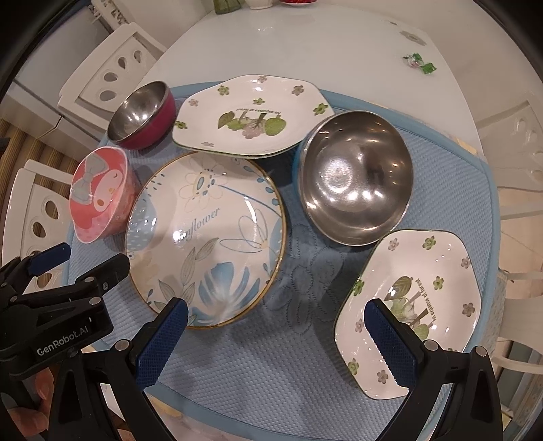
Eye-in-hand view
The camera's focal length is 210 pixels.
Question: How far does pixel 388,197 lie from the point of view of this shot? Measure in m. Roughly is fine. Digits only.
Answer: 0.19

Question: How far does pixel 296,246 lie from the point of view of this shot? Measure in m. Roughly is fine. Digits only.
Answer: 0.23

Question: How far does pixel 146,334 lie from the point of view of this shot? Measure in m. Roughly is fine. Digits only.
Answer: 0.07

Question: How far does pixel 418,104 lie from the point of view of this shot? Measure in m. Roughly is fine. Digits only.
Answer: 0.25

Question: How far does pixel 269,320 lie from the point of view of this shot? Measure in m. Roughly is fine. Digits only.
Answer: 0.21

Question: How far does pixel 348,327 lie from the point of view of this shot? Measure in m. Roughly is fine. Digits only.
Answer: 0.19

